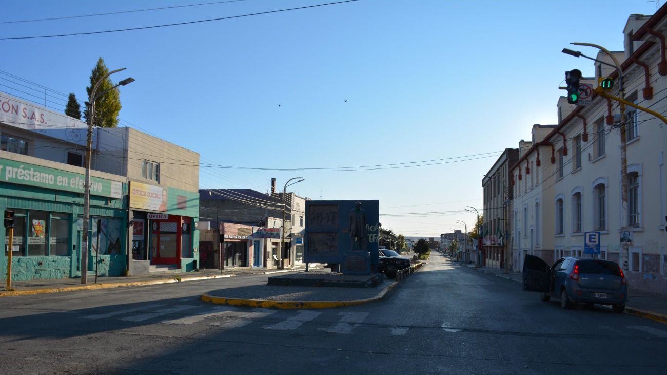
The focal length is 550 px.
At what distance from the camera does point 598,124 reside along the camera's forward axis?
102 ft

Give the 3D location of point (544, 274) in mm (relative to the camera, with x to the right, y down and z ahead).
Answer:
(7038, 2889, 18391)

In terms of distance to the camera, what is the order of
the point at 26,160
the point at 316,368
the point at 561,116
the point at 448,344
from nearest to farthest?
the point at 316,368
the point at 448,344
the point at 26,160
the point at 561,116

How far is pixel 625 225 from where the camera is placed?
19.6 m

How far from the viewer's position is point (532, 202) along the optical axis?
4722 centimetres

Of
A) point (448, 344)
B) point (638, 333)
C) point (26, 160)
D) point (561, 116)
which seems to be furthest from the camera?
point (561, 116)

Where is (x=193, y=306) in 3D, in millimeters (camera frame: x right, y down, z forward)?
(-3698, 3155, 14555)

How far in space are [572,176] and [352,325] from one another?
1127 inches

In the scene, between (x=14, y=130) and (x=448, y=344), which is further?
(x=14, y=130)

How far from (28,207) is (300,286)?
13.8 meters

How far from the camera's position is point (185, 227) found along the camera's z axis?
40156 millimetres

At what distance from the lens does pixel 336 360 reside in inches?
324

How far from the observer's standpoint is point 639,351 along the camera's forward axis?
946cm

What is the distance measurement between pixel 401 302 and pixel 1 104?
21.8 m

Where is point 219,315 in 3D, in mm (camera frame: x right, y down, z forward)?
(-2660, 2997, 12883)

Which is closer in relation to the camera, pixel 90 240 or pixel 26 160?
pixel 26 160

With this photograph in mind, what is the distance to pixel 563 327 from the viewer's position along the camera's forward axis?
39.7ft

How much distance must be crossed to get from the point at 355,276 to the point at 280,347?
47.7ft

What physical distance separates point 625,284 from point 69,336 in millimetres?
14304

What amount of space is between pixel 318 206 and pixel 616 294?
45.0 feet

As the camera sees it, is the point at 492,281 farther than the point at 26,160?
Yes

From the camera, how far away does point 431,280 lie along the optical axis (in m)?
31.0

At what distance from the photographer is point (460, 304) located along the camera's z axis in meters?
16.8
